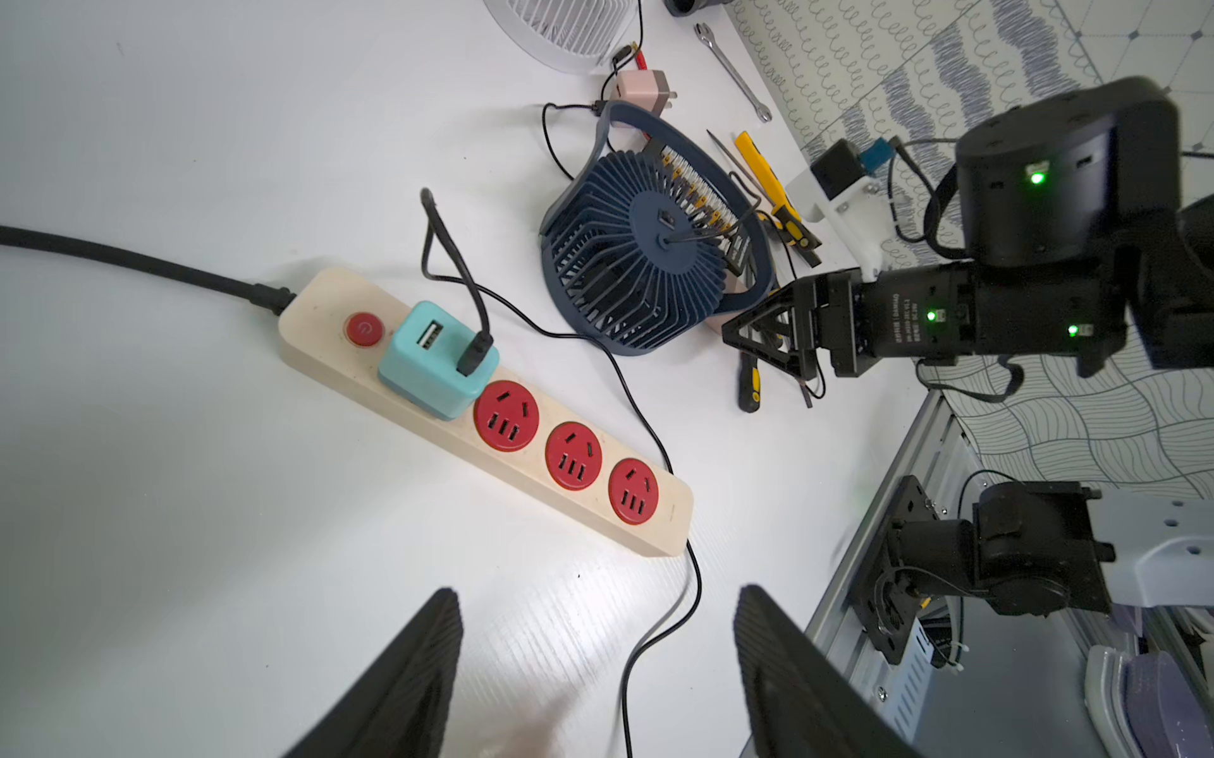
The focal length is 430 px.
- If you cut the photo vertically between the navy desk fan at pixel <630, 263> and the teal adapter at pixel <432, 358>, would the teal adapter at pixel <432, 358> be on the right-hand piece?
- No.
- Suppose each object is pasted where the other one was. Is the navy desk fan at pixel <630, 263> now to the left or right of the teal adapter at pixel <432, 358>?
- Left.
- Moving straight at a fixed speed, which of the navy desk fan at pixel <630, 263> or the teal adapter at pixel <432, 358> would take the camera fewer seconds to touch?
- The teal adapter.
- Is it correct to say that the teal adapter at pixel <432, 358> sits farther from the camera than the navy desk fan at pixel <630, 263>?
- No.
